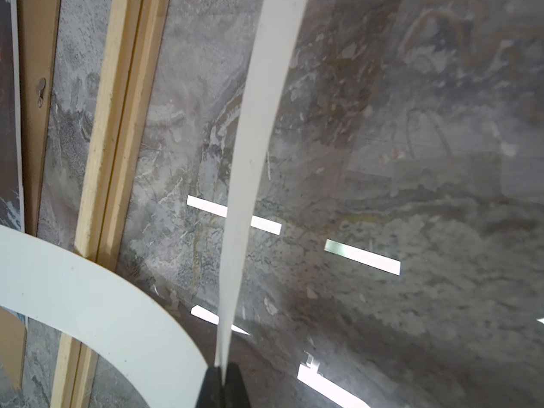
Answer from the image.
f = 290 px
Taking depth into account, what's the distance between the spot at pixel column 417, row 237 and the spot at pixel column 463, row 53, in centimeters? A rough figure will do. roughly 5 cm
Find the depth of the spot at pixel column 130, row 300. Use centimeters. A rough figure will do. It's 16 cm away.
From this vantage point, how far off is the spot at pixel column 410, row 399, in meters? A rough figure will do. Its depth is about 0.10 m.
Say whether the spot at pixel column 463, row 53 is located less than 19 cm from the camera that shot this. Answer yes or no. yes
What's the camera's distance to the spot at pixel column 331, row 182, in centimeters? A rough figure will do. 11 cm from the camera.
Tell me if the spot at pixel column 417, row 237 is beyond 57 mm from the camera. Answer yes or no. yes
